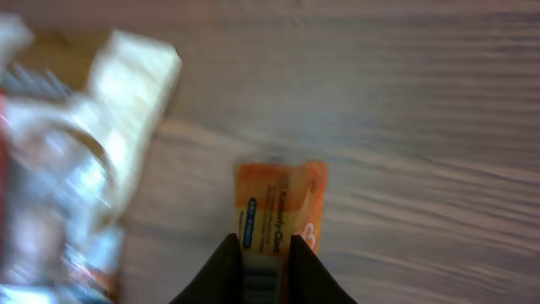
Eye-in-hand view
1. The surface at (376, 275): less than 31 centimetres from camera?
yes
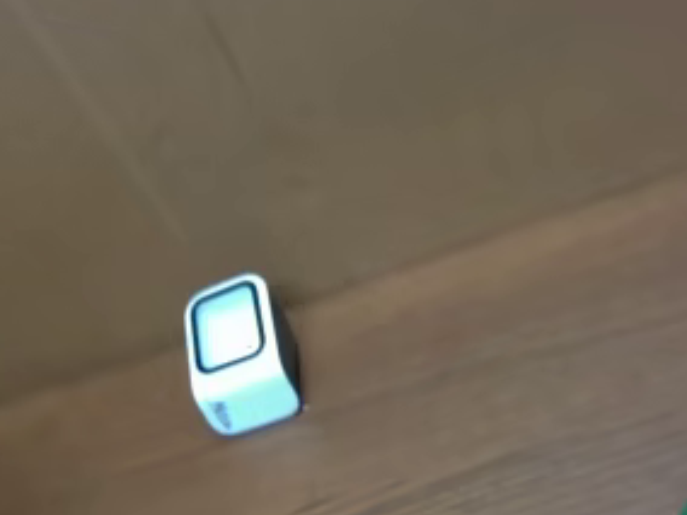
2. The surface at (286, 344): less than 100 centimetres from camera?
yes
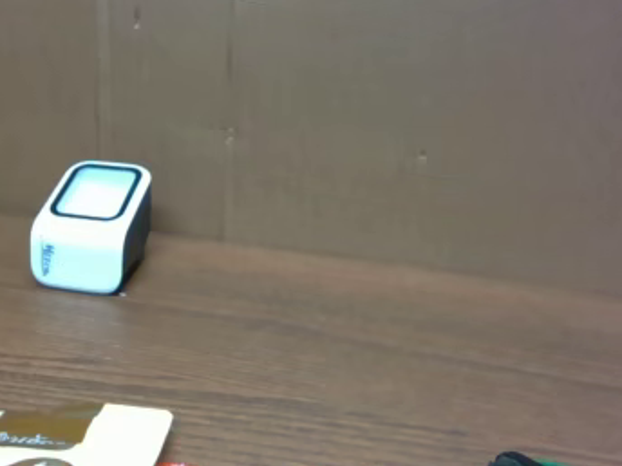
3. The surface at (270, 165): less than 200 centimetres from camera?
yes
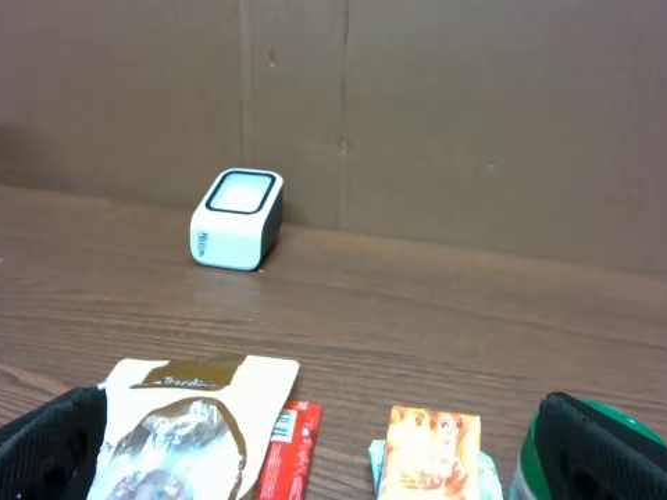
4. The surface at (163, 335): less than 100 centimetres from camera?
yes
